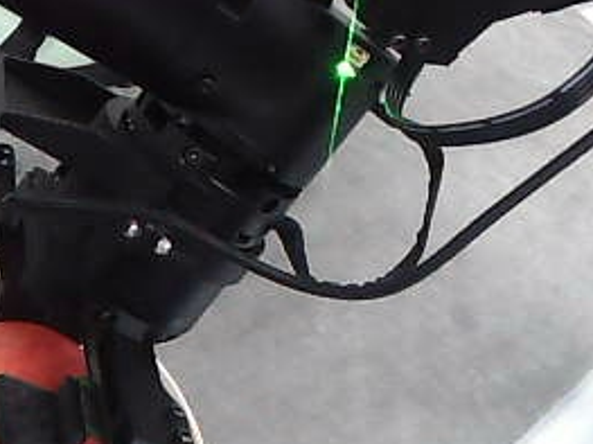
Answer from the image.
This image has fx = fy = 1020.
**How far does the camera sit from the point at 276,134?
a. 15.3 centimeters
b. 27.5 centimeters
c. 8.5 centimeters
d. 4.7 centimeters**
b. 27.5 centimeters

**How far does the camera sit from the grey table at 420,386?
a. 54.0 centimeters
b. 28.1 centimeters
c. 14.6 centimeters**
a. 54.0 centimeters

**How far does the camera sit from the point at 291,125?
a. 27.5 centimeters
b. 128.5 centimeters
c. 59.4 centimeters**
a. 27.5 centimeters

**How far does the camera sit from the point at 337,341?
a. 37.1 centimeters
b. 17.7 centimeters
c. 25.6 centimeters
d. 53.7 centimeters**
d. 53.7 centimeters

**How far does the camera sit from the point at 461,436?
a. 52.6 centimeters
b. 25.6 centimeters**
a. 52.6 centimeters

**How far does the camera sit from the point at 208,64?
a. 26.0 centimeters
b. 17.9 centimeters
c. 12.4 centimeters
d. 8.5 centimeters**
a. 26.0 centimeters

